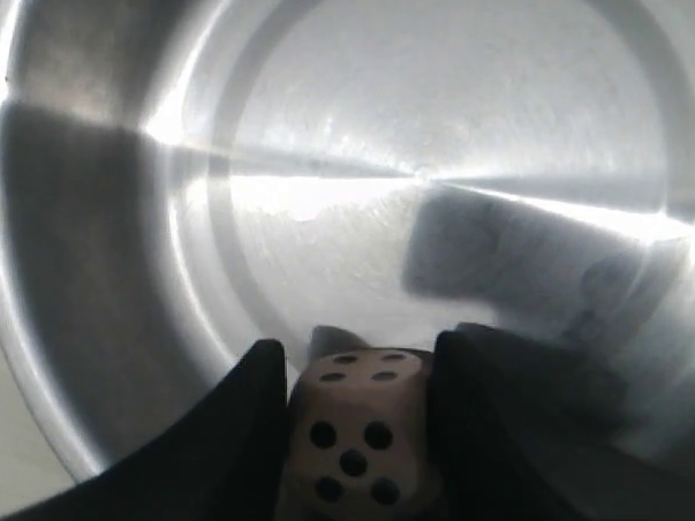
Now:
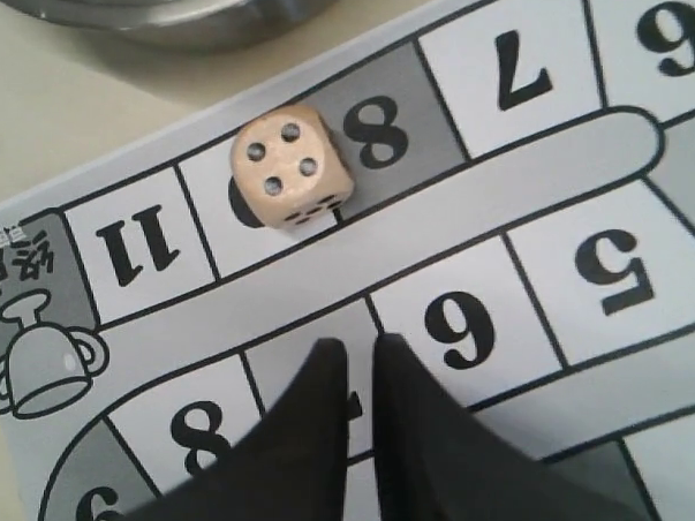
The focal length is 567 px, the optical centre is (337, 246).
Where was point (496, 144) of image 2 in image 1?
out of view
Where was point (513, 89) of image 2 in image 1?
out of view
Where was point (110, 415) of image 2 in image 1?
out of view
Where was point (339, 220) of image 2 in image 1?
out of view
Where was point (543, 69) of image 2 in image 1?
out of view
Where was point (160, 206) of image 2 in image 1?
out of view
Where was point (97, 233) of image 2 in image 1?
out of view
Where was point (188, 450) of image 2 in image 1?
out of view
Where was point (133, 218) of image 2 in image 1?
out of view
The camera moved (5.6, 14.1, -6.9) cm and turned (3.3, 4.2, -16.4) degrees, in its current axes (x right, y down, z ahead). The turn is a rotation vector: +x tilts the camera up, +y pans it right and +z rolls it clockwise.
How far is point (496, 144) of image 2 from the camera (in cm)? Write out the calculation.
Same point in image 1: out of view, so can't triangulate
Depth ~ 17.9 cm
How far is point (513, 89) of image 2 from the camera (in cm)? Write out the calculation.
Same point in image 1: out of view, so can't triangulate
Depth ~ 18.0 cm
